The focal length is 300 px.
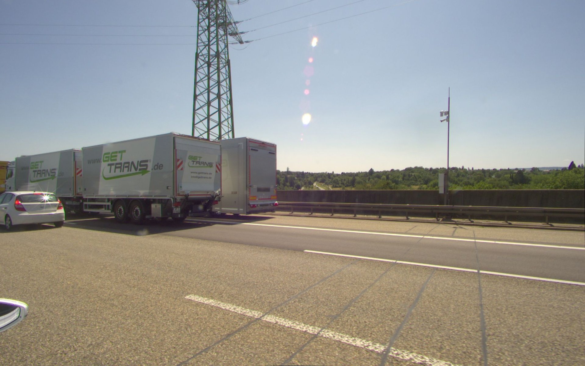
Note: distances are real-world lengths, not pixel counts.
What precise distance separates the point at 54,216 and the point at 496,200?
18816 mm

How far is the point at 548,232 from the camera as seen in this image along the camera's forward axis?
10.8 metres

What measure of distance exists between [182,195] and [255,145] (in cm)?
444

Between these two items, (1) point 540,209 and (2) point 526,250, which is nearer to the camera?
(2) point 526,250

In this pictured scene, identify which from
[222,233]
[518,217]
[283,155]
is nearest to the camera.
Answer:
[222,233]

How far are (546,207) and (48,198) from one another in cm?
2147

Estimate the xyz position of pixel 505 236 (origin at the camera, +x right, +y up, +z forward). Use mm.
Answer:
(6978, -1516, 9831)

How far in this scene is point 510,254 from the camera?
22.9 feet

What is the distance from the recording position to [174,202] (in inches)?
498

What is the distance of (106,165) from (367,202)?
13407 millimetres

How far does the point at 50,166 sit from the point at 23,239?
35.3 ft

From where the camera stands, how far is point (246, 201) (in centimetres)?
1489

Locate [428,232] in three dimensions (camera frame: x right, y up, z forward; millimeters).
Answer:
(4890, -1521, 10813)

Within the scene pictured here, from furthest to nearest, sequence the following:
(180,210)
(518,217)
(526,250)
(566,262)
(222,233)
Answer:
(518,217), (180,210), (222,233), (526,250), (566,262)

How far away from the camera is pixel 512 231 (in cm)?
1120

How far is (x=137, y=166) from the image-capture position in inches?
516

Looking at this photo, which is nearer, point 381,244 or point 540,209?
point 381,244

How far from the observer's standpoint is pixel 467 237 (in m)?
9.55

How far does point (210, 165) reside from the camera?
1310cm

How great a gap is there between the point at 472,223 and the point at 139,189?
14.4 m

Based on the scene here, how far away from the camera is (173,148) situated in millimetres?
11736

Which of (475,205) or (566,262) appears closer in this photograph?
(566,262)

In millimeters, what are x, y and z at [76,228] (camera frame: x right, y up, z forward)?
(-8538, -1528, 11808)
